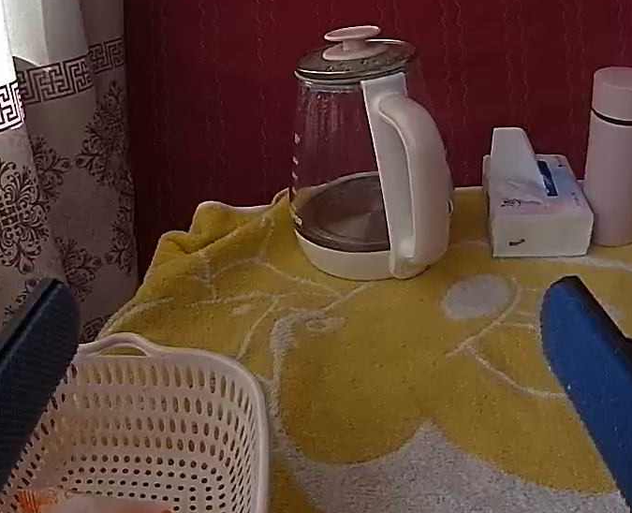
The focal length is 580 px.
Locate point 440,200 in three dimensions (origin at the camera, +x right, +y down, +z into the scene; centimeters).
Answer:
(9.1, -3.9, 41.3)

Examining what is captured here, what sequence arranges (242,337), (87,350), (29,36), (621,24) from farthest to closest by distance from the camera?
(621,24) > (29,36) > (242,337) > (87,350)

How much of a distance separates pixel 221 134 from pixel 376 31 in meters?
0.556

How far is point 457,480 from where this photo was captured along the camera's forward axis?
1.006 ft

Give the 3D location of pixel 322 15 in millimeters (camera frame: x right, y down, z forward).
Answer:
(11, -383, 863)

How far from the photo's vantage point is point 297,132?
0.481 m

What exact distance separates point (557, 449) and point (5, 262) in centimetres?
59.5

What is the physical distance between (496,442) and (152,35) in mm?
878

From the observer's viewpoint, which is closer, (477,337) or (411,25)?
(477,337)

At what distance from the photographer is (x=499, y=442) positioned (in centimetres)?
32.6

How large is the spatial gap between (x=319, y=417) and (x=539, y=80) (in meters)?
0.700

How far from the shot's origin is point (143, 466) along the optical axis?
0.323 metres

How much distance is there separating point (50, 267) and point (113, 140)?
1.179 feet

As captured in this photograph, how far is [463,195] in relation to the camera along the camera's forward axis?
0.602 m

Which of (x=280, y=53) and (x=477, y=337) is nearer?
(x=477, y=337)

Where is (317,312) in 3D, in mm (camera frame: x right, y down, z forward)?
(2, 44, 457)

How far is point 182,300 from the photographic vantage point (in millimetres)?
474

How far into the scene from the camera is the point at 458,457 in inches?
12.68

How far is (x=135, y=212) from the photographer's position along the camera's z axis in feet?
3.448

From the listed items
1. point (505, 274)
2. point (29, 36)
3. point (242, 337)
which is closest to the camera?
point (242, 337)

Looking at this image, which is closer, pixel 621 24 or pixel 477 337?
pixel 477 337

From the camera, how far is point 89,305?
32.84 inches

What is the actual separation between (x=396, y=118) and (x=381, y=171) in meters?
0.056
